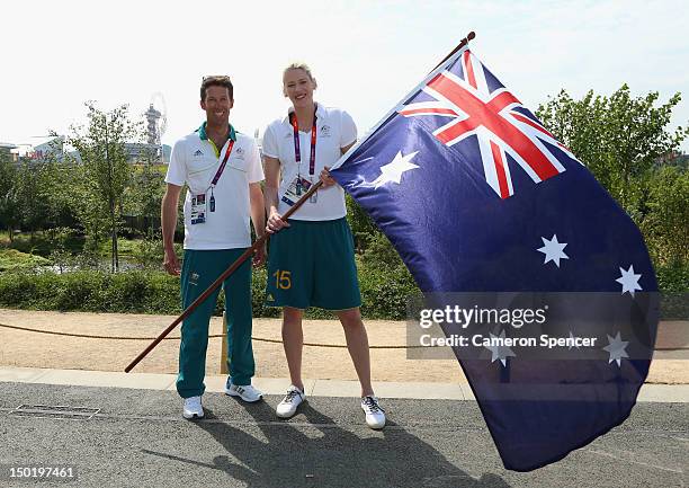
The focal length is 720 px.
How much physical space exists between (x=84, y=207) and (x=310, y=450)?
19.8 metres

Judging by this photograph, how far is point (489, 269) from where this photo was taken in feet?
10.5

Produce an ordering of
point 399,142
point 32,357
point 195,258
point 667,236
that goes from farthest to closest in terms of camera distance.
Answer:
point 667,236, point 32,357, point 195,258, point 399,142

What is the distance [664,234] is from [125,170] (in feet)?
50.3

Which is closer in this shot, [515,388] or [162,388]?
[515,388]

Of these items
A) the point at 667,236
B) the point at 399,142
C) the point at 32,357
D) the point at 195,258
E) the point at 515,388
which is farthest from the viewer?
the point at 667,236

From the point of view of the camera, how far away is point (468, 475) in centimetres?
374

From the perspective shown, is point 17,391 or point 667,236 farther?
point 667,236

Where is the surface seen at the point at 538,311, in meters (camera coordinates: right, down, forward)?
(0.88, 0.31, 3.26)

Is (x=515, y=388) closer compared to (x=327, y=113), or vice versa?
(x=515, y=388)

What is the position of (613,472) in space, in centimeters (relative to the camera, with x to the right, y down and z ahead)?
(140, 119, 375)

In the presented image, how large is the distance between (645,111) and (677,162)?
9690 millimetres

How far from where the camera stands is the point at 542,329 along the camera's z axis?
130 inches

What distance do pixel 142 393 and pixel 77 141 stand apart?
17540 millimetres

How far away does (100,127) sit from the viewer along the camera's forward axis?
2038 cm

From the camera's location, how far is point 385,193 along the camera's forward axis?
3.57 metres

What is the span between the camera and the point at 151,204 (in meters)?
26.6

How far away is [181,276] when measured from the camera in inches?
181

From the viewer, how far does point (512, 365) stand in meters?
3.21

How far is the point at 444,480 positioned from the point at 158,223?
3109cm

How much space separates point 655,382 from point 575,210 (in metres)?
2.59

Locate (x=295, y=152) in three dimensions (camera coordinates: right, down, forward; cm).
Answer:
(-29, -54, 427)

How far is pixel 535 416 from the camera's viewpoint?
3.11 metres
